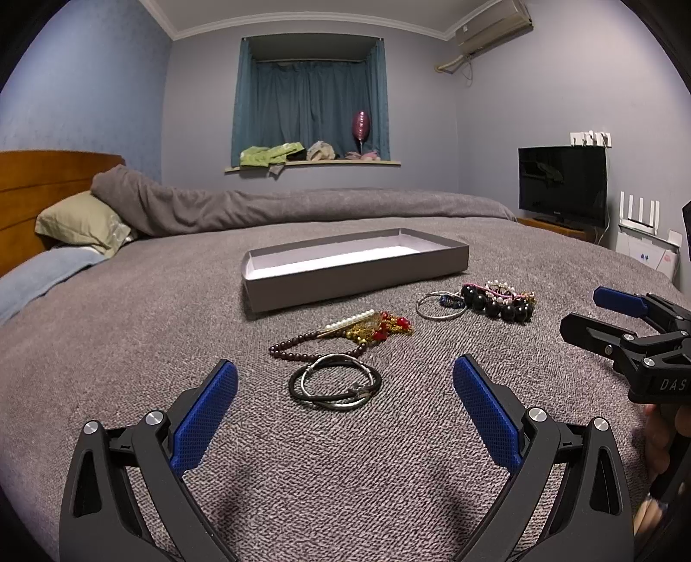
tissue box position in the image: Tissue box not found.
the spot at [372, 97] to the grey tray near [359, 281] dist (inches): 110
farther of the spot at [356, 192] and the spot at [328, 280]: spot at [356, 192]
